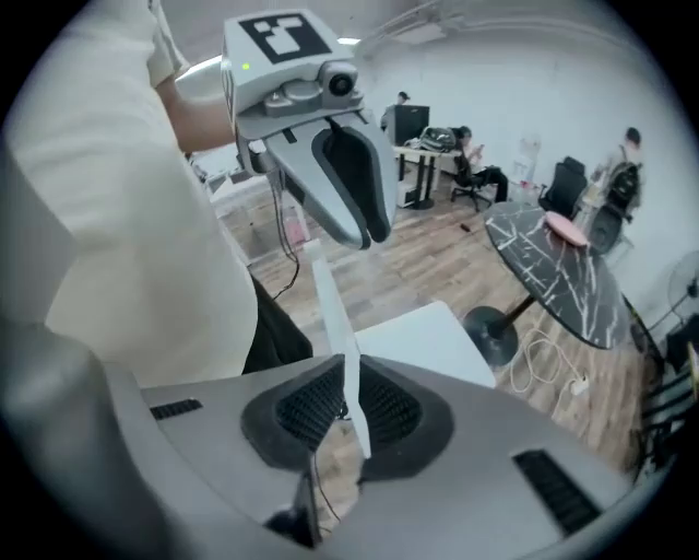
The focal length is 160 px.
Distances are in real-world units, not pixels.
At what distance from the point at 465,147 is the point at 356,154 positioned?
2447 millimetres

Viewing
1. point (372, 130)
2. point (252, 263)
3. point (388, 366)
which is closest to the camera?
point (388, 366)

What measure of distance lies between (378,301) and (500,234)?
2.763 ft

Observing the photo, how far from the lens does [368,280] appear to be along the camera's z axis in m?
1.292

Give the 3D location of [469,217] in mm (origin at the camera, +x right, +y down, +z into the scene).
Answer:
(1485, -777, 1783)

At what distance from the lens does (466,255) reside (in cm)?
136.7

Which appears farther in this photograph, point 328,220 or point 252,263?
point 252,263

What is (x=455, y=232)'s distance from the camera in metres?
1.604

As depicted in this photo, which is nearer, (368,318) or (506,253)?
(506,253)

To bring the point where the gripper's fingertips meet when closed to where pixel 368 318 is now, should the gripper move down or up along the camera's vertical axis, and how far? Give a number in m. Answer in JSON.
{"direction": "down", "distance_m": 0.218}

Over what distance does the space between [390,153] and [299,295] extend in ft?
4.076

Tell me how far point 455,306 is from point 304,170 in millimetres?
1258

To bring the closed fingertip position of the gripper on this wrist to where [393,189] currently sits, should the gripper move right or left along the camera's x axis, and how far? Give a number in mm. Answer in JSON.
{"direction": "right", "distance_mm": 40}

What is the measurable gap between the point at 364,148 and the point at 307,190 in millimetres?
66

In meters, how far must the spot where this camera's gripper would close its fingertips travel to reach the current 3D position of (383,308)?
1.046

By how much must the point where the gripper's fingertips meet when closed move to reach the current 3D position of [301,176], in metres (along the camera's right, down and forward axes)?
(-0.026, -0.119, -0.011)

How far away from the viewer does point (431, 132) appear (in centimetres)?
128.9

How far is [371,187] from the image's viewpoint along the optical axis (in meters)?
0.120

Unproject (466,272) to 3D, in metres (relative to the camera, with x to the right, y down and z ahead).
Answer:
(0.968, -0.044, 1.238)

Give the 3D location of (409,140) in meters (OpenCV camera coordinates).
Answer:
(0.616, -1.495, 1.442)

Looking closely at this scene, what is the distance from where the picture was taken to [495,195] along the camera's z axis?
183.8 centimetres

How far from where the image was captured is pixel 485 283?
3.745 ft

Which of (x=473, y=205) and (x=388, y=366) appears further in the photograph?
(x=473, y=205)

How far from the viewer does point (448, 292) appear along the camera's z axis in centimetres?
113.9

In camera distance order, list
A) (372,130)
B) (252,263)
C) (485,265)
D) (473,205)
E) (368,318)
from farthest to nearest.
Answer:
(473,205)
(252,263)
(485,265)
(368,318)
(372,130)

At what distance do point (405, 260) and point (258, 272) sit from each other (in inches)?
54.15

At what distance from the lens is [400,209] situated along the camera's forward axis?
1.987 metres
